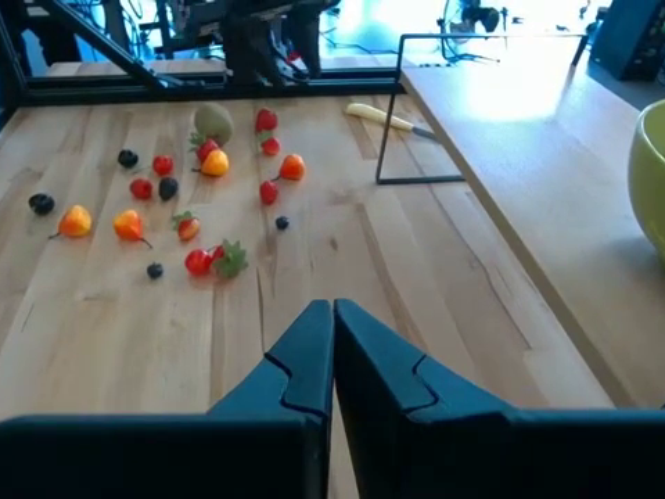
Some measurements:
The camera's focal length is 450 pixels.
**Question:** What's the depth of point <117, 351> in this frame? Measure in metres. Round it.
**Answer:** ~0.36 metres

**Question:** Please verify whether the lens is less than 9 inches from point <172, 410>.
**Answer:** no

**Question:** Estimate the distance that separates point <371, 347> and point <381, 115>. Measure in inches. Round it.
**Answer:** ~26 inches

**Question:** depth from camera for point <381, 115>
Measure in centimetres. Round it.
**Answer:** ~69 centimetres

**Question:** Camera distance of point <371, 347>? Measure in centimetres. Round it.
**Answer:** ~8 centimetres

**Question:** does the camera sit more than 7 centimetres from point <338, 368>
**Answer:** yes

